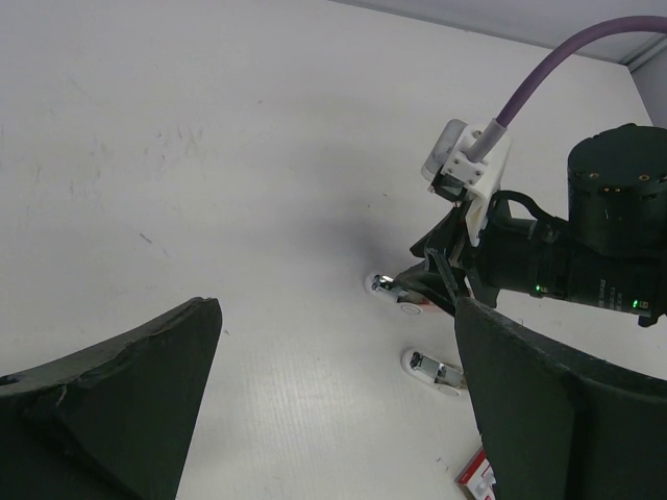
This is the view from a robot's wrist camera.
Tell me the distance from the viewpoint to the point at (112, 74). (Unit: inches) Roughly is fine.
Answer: ~16 inches.
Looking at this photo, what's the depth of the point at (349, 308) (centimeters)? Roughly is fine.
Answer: ~42 centimeters.
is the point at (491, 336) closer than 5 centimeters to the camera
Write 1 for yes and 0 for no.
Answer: 0
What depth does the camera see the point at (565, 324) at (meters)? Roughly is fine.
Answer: ~0.52 meters.
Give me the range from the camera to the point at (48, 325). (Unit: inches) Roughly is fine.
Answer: ~13 inches.
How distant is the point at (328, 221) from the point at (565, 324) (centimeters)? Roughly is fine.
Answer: ~33 centimeters.
